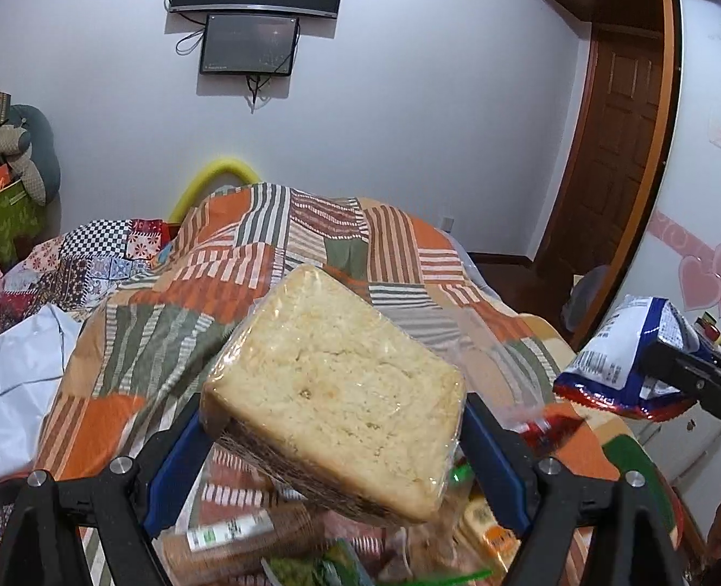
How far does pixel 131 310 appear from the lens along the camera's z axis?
1.095ft

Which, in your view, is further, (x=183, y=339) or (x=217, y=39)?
(x=217, y=39)

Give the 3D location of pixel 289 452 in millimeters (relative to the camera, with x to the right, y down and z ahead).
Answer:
(-17, 39, 73)

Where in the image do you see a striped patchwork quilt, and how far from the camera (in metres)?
(282, 260), 0.580 metres

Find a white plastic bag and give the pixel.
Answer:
(11, 369)

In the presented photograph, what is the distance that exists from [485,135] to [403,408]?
201.3 centimetres

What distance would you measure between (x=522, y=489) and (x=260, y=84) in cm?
157.3

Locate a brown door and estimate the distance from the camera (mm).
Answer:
[603,173], 1607 mm

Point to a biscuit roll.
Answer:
(234, 542)

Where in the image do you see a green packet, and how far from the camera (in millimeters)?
(326, 580), 148 millimeters

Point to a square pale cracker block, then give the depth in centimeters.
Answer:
[337,396], 8.5 centimeters

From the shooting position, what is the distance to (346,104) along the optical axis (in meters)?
1.397

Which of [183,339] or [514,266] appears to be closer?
[183,339]

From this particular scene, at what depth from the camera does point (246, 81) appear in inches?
46.67

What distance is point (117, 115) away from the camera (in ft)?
3.387

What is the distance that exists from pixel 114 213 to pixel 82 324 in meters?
1.082

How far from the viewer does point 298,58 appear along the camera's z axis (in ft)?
3.933

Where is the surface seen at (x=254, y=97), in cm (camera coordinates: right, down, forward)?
(-45.2, -87.3, 124.4)

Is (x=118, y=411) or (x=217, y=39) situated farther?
(x=217, y=39)

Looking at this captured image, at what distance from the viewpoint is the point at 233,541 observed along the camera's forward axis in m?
0.155

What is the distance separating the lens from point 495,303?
627 millimetres

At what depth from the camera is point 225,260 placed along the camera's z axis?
0.544m

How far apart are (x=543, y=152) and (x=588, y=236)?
0.633 m
